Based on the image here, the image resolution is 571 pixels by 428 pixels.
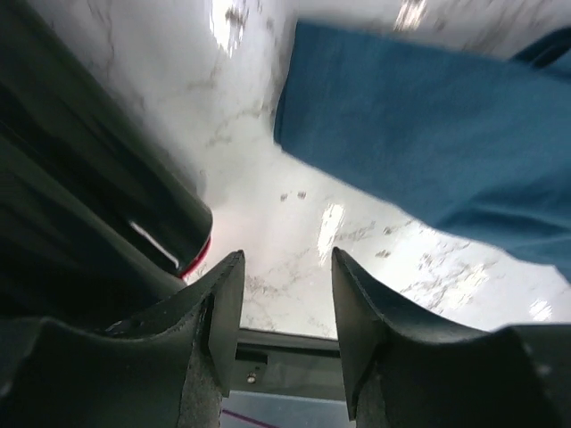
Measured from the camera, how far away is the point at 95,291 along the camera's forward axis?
0.417 feet

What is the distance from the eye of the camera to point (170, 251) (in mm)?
177

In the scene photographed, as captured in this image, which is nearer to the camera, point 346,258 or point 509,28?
point 346,258

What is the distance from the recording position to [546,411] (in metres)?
0.030

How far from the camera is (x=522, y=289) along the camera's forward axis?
29.5 cm

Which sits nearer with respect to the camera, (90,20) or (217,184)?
(90,20)

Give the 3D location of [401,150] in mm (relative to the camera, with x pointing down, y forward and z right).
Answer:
(-34, 180, 57)

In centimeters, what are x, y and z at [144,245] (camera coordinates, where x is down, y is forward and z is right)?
(1.5, 16.7, -7.0)

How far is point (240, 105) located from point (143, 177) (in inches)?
2.53

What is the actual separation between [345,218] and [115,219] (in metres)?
0.147

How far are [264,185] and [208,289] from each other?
0.134 meters

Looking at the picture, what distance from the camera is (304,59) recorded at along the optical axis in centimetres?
16.5

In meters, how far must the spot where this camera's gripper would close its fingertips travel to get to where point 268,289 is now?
0.164

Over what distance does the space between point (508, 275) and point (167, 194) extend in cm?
27.0

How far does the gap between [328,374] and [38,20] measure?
413 millimetres

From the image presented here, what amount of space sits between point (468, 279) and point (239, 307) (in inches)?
8.92

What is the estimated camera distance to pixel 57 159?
13.7 centimetres

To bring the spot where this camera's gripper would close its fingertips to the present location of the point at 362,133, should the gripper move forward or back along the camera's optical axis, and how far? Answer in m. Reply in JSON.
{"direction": "forward", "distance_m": 0.031}

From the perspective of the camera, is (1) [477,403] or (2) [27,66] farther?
(2) [27,66]

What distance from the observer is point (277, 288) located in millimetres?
304

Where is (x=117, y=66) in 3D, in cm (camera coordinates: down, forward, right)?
(-7.6, 17.6, -8.8)

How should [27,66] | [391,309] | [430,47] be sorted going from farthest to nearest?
[430,47] → [27,66] → [391,309]

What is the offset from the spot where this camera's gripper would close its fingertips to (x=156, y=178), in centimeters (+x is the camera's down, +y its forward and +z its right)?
(-3.7, 2.4, -6.5)

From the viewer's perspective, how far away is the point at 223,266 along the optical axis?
124mm

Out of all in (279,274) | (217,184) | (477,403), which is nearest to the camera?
(477,403)

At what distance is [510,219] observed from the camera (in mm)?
205

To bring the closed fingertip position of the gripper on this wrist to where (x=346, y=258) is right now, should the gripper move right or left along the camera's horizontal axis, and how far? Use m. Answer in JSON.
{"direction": "right", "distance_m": 0.023}
